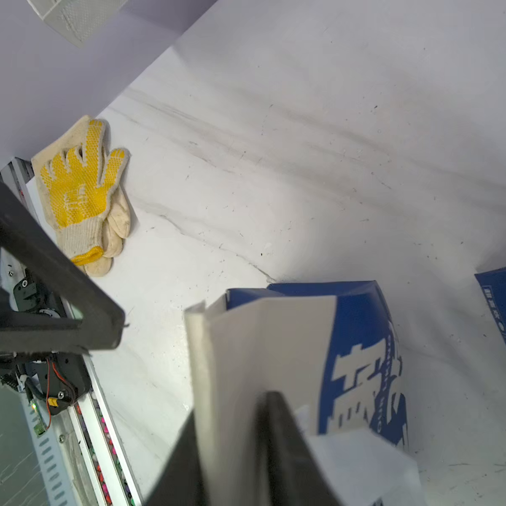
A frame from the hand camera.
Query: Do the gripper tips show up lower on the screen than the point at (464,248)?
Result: Yes
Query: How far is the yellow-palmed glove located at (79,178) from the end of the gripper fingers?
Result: Around 44.6 cm
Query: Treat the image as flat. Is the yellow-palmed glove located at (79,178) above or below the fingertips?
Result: Above
